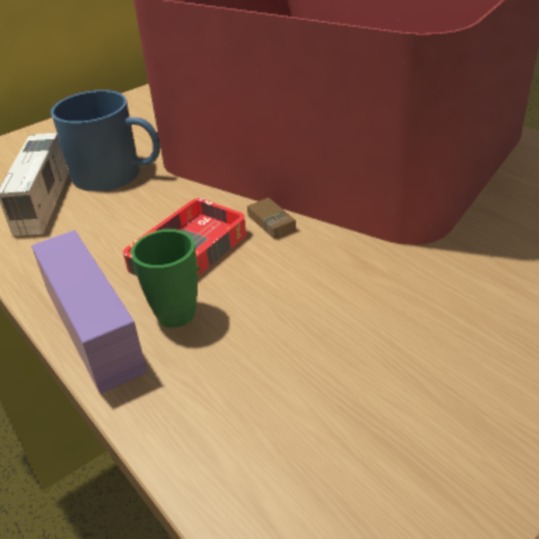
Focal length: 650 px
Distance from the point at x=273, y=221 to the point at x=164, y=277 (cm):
19.0 centimetres
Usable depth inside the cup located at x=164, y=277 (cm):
7.7 centimetres
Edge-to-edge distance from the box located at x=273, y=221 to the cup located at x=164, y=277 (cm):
12.5 centimetres
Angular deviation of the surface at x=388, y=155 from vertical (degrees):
0°
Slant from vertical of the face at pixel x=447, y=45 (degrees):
0°
